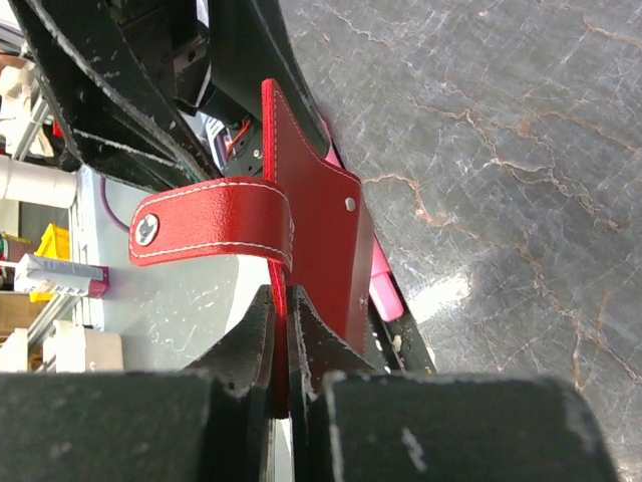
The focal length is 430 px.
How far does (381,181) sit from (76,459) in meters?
0.365

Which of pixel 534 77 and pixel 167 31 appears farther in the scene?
pixel 534 77

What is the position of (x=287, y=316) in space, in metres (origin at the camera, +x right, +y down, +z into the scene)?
(-0.009, 0.019, 0.111)

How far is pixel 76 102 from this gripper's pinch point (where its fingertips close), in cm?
10.7

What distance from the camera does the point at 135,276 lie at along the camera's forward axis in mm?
634

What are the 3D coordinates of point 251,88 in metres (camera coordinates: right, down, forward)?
(-0.033, -0.071, 0.202)

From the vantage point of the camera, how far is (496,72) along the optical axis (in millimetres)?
331

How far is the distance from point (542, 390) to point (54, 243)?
125.73 inches

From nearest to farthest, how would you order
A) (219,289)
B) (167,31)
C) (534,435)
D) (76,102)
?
(534,435)
(76,102)
(167,31)
(219,289)

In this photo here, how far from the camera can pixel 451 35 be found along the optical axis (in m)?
0.361

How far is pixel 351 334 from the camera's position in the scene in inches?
7.16

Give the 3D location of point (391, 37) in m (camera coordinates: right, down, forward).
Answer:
(0.064, -0.186, 0.402)

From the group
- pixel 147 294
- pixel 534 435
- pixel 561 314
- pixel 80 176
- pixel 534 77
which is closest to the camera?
pixel 534 435

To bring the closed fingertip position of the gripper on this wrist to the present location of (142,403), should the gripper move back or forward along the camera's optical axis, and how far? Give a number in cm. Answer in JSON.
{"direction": "back", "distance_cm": 11.7}

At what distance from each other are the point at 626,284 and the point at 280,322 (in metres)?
0.236

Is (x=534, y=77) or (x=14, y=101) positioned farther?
(x=14, y=101)

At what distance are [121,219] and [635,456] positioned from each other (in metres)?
0.700

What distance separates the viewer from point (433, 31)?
373 mm

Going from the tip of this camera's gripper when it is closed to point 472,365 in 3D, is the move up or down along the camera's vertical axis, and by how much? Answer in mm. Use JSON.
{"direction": "down", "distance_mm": 67}

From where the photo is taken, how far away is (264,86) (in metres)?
0.139

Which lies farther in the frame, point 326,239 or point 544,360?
point 544,360

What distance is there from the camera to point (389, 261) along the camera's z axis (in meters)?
0.361

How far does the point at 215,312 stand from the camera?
1.616 feet

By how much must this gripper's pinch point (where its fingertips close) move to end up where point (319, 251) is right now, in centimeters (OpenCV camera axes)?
(1.2, -1.4, 1.6)

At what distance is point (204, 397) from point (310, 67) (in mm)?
477

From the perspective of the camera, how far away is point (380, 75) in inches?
15.81

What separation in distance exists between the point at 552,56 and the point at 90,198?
2.611ft
